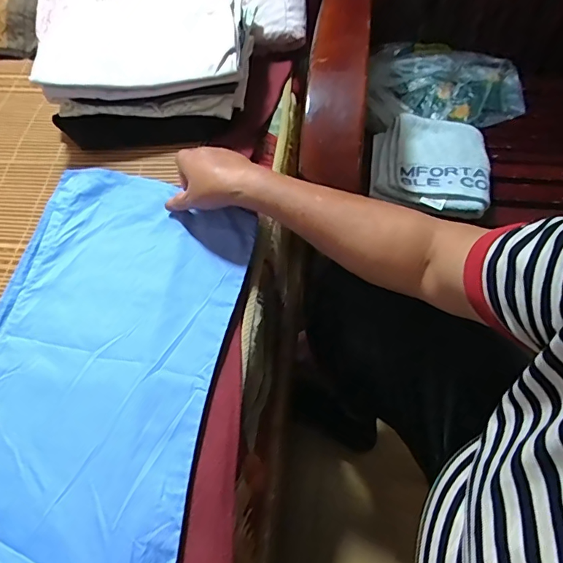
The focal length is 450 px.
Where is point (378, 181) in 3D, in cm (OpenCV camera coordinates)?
(15.2, -15.6, 70.7)

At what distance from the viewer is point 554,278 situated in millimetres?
301

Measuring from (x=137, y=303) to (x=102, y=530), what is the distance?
23.5 cm

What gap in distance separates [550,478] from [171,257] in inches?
17.23

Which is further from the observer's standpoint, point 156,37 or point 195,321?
point 156,37

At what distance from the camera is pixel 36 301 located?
0.536 metres

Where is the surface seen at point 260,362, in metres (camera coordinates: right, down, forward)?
(-0.025, 0.098, 0.550)

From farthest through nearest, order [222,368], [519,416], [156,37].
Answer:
[156,37], [222,368], [519,416]

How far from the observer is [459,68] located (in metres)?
0.859

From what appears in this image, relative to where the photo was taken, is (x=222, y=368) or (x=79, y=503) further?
(x=222, y=368)

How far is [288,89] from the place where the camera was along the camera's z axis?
722mm

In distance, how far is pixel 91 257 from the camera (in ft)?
1.850

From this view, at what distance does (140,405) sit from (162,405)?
22mm

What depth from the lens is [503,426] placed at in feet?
1.102

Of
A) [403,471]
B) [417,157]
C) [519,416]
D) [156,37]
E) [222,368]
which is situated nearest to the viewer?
[519,416]

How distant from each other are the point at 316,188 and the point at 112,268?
268mm

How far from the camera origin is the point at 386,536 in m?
0.757

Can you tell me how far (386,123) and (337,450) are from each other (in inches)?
23.81

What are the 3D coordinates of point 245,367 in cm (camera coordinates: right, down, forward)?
(-4.0, 9.7, 50.4)

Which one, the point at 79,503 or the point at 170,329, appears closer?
the point at 79,503

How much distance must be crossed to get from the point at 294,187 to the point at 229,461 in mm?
288

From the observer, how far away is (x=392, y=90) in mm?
876

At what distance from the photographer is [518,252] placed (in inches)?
13.22
